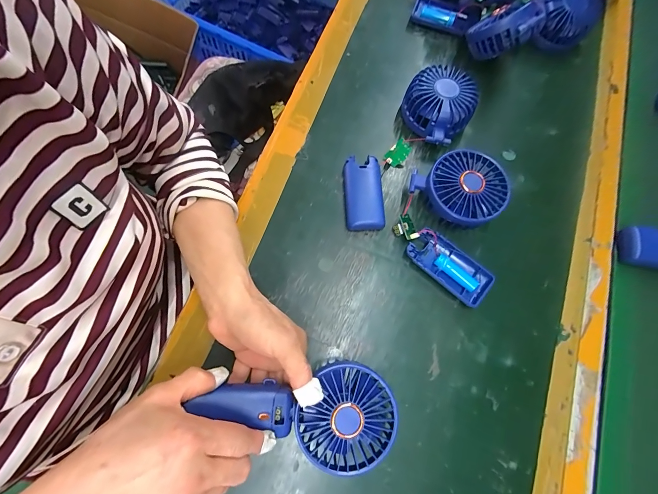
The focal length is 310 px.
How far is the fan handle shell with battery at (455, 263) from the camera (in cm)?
34.4
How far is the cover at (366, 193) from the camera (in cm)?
36.5
